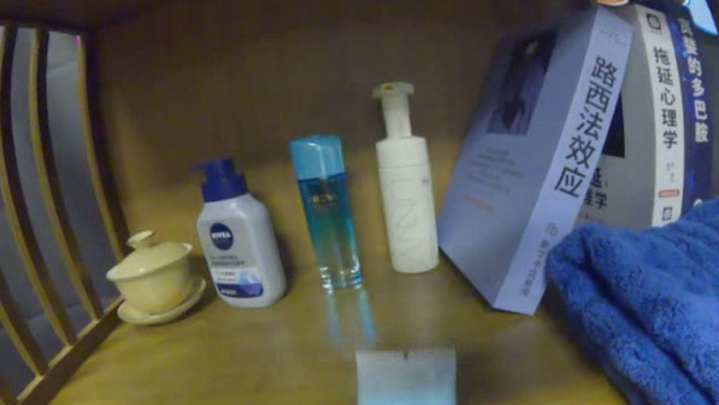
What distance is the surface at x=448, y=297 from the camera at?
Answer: I'd say 28.5 cm.
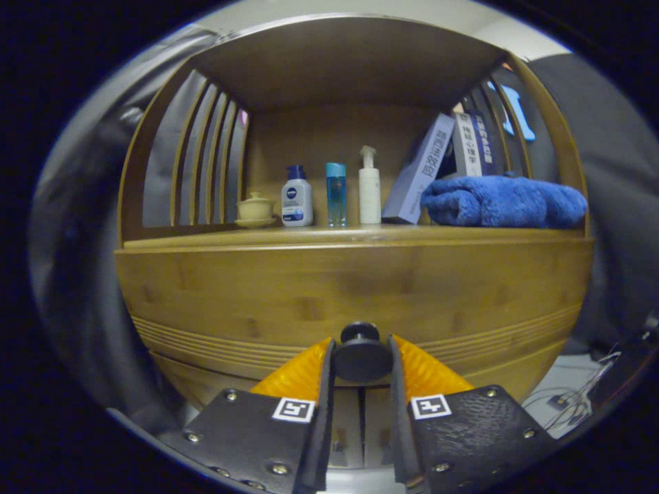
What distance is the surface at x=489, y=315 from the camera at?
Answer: I'd say 14.7 cm.
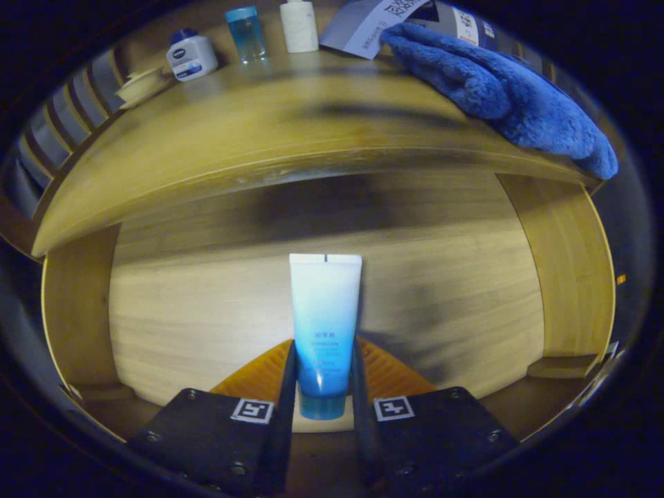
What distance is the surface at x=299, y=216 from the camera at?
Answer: I'd say 21.8 cm.
